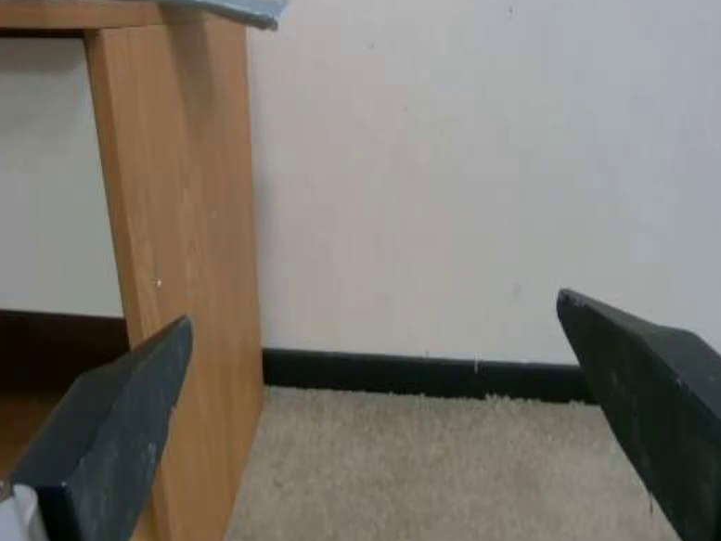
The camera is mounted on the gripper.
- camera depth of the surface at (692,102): 0.656 m
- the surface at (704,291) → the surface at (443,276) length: 0.434 m
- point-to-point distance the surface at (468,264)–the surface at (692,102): 0.356 m
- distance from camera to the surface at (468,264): 0.739 m
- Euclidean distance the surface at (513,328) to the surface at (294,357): 0.378 m
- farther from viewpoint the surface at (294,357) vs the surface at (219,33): the surface at (294,357)
